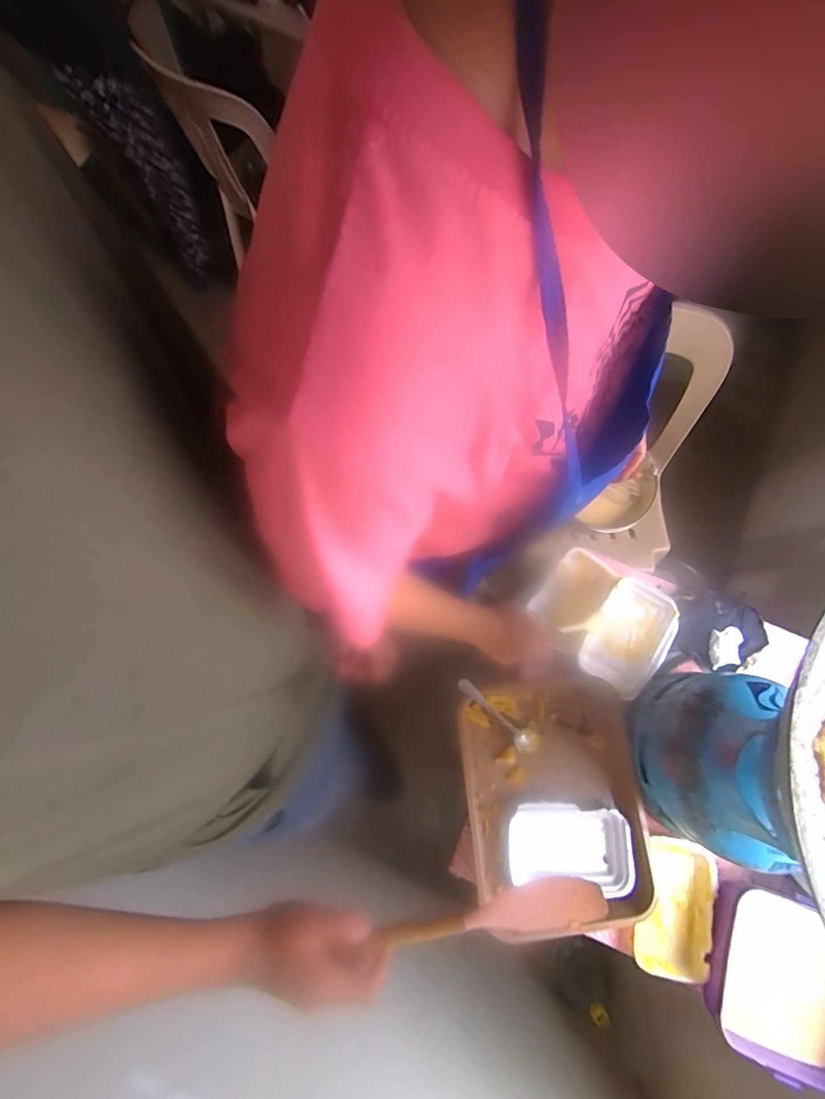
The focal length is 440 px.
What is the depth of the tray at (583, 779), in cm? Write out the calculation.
Edges: (600, 693), (600, 927)
Real span parallel to the image plane ≈ 38.7 cm
Span in the image = 927 − 693 = 234 px
Depth = focal length × real span / span in the image = 440 × 38.7 / 234 = 72.8 cm
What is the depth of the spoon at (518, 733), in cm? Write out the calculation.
Edges: (463, 678), (535, 750)
Real span parallel to the image plane ≈ 16.9 cm
Span in the image = √((535 − 463)² + (750 − 678)²) = 102 px
Depth = focal length × real span / span in the image = 440 × 16.9 / 102 = 72.9 cm
